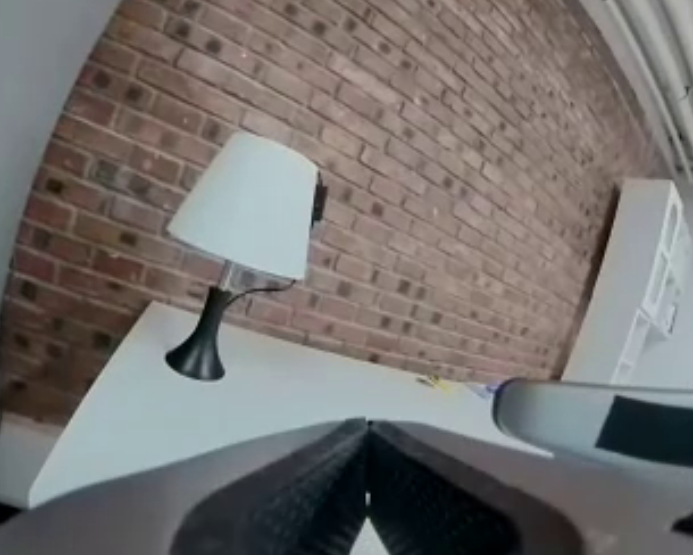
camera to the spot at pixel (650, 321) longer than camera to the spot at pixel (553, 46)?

yes

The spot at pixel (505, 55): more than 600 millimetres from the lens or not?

yes

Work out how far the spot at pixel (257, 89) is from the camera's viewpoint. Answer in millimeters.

745 millimetres

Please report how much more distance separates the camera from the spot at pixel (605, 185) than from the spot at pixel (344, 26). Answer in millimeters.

767 millimetres

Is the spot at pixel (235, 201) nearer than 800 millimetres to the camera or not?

yes

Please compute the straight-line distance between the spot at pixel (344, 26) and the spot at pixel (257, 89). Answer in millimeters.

309 millimetres

